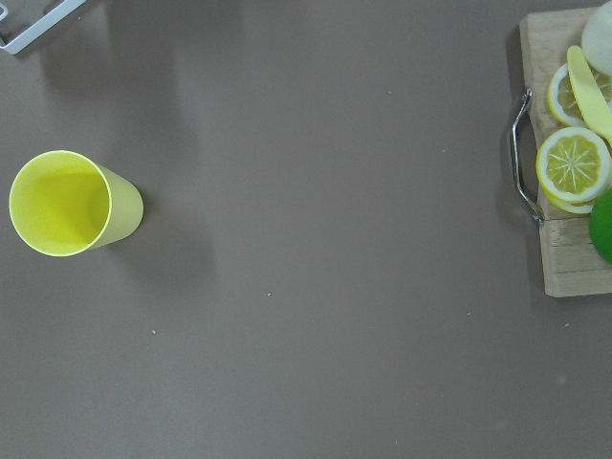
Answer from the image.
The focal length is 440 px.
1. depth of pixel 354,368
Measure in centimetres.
Pixel 354,368 sits about 39.0 cm away.
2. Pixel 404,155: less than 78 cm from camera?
Yes.
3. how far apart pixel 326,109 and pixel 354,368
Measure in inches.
The distance is about 9.0 in.
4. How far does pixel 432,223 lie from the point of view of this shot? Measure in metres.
Roughly 0.387 m from the viewpoint.
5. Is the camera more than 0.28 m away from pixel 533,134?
Yes.
